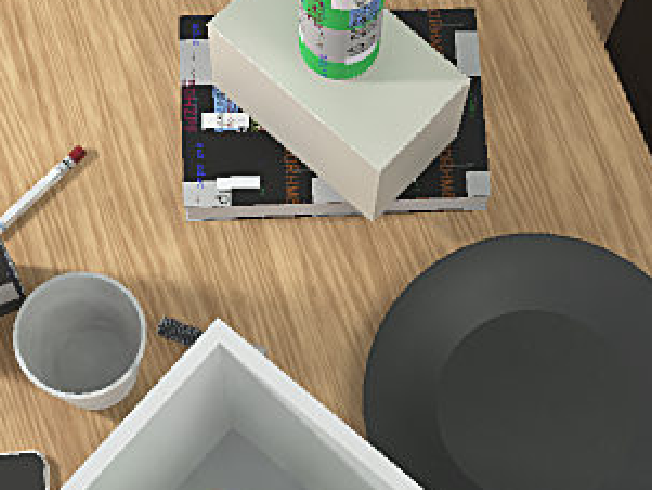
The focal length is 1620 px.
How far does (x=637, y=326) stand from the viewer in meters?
1.145

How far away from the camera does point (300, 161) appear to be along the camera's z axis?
3.808 ft

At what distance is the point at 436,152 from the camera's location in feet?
3.785

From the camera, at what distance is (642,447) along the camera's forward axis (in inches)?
44.13

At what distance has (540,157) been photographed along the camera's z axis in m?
1.198

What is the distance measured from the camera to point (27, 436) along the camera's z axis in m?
1.121

